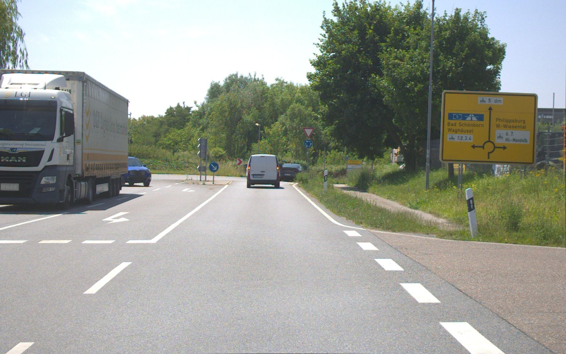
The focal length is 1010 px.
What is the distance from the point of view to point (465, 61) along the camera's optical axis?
141 feet

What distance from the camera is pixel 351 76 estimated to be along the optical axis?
56.6 meters

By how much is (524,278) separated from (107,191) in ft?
77.9

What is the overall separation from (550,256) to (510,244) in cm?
258

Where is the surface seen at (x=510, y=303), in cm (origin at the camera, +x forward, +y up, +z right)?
(1055, -135, 240)

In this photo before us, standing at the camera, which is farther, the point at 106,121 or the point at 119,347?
the point at 106,121

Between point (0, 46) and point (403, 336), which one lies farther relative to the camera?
point (0, 46)

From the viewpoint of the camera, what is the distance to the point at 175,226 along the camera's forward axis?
21.1m

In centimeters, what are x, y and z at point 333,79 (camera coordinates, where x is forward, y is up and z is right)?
(5786, 532, 299)

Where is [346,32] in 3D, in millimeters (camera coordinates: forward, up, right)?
(57879, 8032, 3769)

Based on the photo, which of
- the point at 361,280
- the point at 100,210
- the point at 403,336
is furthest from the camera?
the point at 100,210

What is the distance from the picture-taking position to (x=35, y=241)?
682 inches

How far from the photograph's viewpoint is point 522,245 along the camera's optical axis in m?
18.0

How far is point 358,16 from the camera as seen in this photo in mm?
58259

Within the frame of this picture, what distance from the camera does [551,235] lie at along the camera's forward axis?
1781 centimetres

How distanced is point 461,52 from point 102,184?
18.7 m

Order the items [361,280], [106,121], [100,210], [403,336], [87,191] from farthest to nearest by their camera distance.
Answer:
1. [106,121]
2. [87,191]
3. [100,210]
4. [361,280]
5. [403,336]

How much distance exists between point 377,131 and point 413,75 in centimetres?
1418

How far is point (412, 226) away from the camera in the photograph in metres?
21.2

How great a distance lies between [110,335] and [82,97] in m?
22.7

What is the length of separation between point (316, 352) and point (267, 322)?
4.75 feet

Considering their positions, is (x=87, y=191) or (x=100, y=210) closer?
(x=100, y=210)

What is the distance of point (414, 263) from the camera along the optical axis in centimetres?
1435
